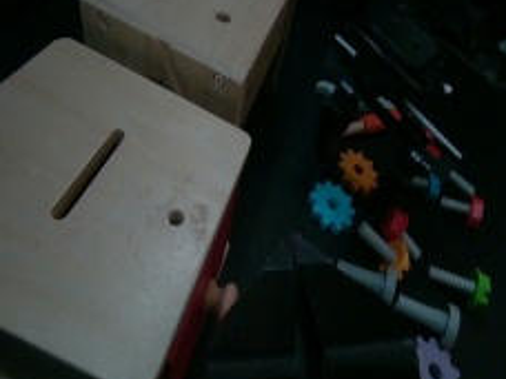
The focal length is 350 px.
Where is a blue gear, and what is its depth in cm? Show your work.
Pixel: (334, 209)
Edges: (317, 219), (346, 194)
Span in pixels = sqrt((346 - 317)^2 + (219 - 194)^2) = 38 px
Actual span: about 3.8 cm
Distance = focal length * actual span / span in pixels = 350 * 3.8 / 38 = 35.0 cm
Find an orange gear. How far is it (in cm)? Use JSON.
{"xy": [360, 173], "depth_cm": 37.7}
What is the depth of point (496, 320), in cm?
31.7
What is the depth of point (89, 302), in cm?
14.8
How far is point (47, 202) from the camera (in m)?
0.17
